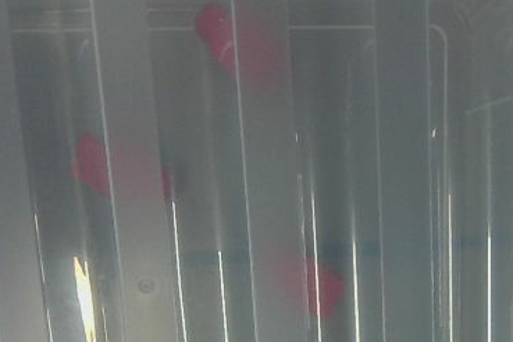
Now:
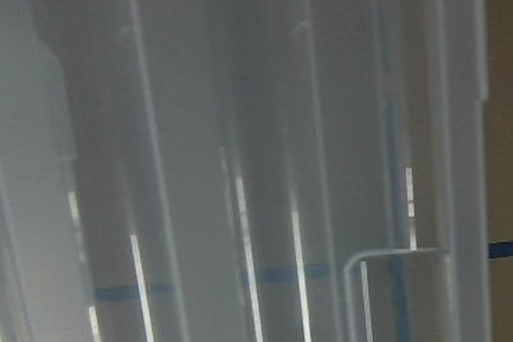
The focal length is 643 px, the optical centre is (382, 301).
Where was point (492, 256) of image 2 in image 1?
out of view
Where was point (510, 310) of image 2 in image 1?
out of view
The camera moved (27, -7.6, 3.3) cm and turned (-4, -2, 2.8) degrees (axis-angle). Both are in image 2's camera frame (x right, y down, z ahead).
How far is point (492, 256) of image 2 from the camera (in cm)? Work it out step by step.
Match in image 1: out of view, so can't triangulate
Depth by eye ~ 43.2 cm
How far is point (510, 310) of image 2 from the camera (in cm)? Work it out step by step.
Match in image 1: out of view, so can't triangulate
Depth by eye ~ 44.1 cm
